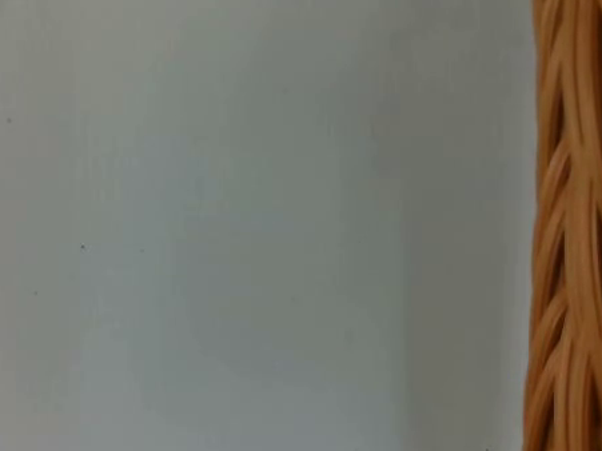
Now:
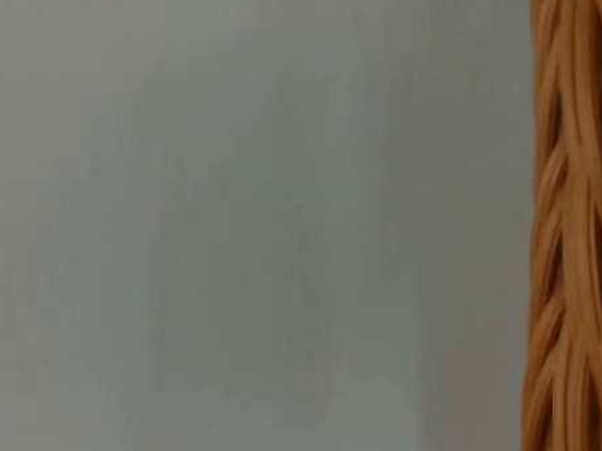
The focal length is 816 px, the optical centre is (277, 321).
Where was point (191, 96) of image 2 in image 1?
[292, 37]
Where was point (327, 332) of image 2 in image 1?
[392, 235]
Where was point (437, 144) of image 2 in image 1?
[482, 87]
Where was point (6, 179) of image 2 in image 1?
[152, 94]
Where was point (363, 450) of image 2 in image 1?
[417, 332]
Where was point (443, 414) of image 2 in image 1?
[481, 308]
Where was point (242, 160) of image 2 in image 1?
[329, 91]
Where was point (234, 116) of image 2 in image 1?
[324, 55]
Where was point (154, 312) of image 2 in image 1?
[259, 208]
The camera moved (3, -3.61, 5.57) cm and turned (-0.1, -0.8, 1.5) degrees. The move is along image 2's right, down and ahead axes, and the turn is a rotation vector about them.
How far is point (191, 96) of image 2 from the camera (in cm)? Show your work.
Match in image 1: (292, 37)
Lens distortion: small
With the camera's turn undone = (292, 37) rotated by (0.1, 0.8, -1.5) degrees = (296, 35)
Shift in x = 296 - 191 = 105 px
Pixels from centre = 296 - 277 = 19 px
Depth = (focal length × move right - pixels from centre × move ahead) / shift = (816 × 3 - 19 × 5.57) / 105 = (2448 - 105.83) / 105 = 2342.17 / 105 = 22.3 cm
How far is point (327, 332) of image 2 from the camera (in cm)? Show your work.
Match in image 1: (392, 235)
Lens distortion: small
With the camera's turn undone = (392, 235) rotated by (0.1, 0.8, -1.5) degrees = (401, 230)
Shift in y = 230 - 332 = -102 px
Pixels from centre = 230 - 321 = -91 px
Depth = (focal length × move down - pixels from centre × move ahead) / shift = (816 × (-3.61) - (-91) × 5.57) / (-102) = (-2945.76 - (-506.87)) / (-102) = -2438.89 / (-102) = 23.9 cm
